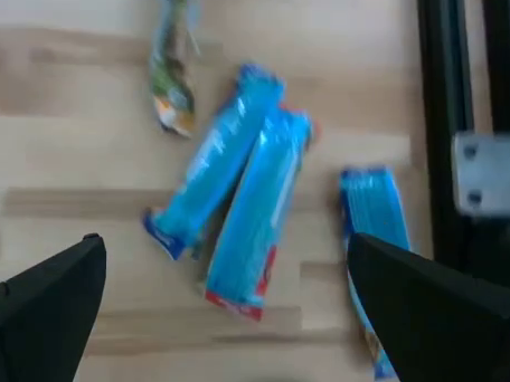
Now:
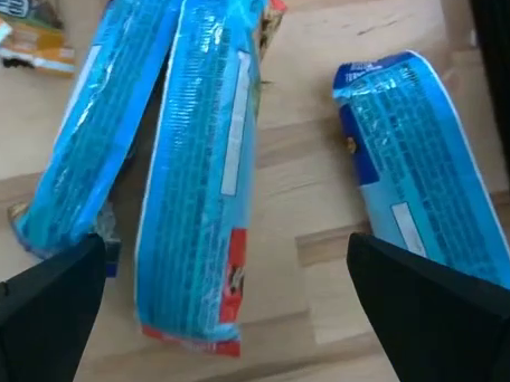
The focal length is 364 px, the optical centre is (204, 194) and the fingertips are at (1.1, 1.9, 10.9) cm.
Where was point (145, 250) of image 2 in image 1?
[222, 247]
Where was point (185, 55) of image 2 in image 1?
[264, 149]
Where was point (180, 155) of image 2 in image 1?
[252, 199]
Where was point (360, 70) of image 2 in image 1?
[355, 172]
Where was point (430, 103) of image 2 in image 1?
[389, 200]
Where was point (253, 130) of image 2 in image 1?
[291, 193]
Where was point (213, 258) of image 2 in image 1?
[259, 257]
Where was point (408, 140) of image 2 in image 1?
[375, 217]
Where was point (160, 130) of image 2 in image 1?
[242, 184]
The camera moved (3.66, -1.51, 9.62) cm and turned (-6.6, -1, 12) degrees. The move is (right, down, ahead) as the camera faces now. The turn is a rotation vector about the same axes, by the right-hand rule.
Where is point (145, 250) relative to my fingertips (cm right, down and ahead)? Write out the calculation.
In image 1: (222, 247)
Lens distortion: small
Corrected for the turn = (222, 247) rotated by (6.6, 1, -12) degrees = (234, 200)
Disparity in x = 234 − 145 = 89 px
Pixels from centre = 234 − 204 = 30 px
Depth = (focal length × move right − pixels from centre × move ahead) ÷ disparity = (364 × 3.66 − 30 × 9.62) ÷ 89 = (1332.24 − 288.6) ÷ 89 = 1043.64 ÷ 89 = 11.7 cm
Right of the camera = (x − centre x) × depth ÷ focal length = (145 − 204) × 11.7 ÷ 364 = -1.9 cm
Down from the camera = (y − centre y) × depth ÷ focal length = (250 − 194) × 11.7 ÷ 364 = 1.8 cm
Offset = (right, down, depth) − fingertips = (-1.9, 1.8, 11.7) − (1.1, 1.9, 10.9) = (-3.0, -0.1, 0.8) cm
Is that point where the fingertips would close? maybe
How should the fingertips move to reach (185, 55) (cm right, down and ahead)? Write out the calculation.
In image 1: (264, 149)
Lens distortion: small
Corrected for the turn = (264, 149) rotated by (6.6, 1, -12) degrees = (257, 93)
Disparity in x = 257 − 185 = 72 px
Pixels from centre = 257 − 204 = 53 px
Depth = (focal length × move right − pixels from centre × move ahead) ÷ disparity = (364 × 3.66 − 53 × 9.62) ÷ 72 = (1332.24 − 509.86) ÷ 72 = 822.38 ÷ 72 = 11.4 cm
Right of the camera = (x − centre x) × depth ÷ focal length = (185 − 204) × 11.4 ÷ 364 = -0.6 cm
Down from the camera = (y − centre y) × depth ÷ focal length = (55 − 194) × 11.4 ÷ 364 = -4.4 cm
Offset = (right, down, depth) − fingertips = (-0.6, -4.4, 11.4) − (1.1, 1.9, 10.9) = (-1.7, -6.3, 0.5) cm
Is that point where the fingertips would close? no
